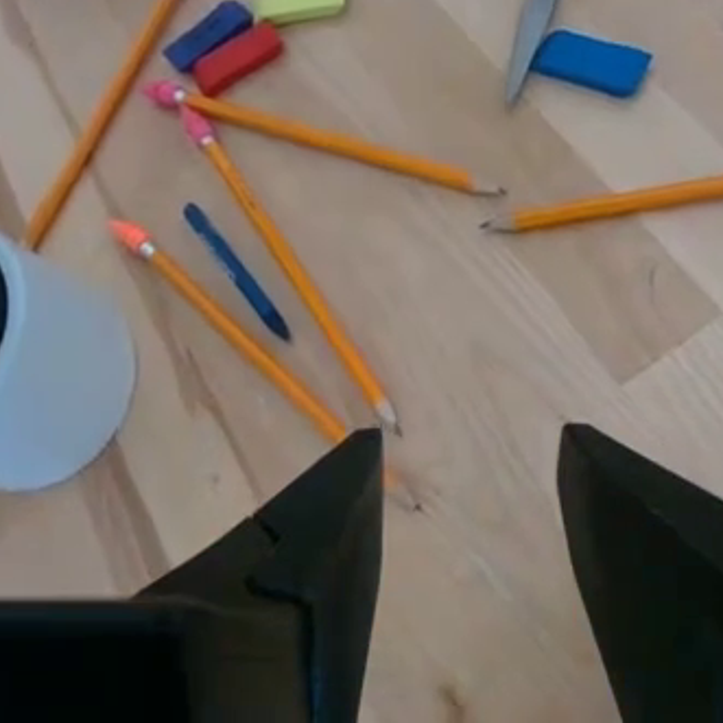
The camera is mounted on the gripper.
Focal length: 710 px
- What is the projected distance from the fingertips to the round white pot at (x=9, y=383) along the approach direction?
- Roughly 0.131 m.
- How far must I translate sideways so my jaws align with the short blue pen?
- I'd say 0.084 m left.
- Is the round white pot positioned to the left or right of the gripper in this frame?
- Left, that's it.
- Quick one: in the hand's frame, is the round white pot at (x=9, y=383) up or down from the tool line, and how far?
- The gripper should go 0.048 m down.
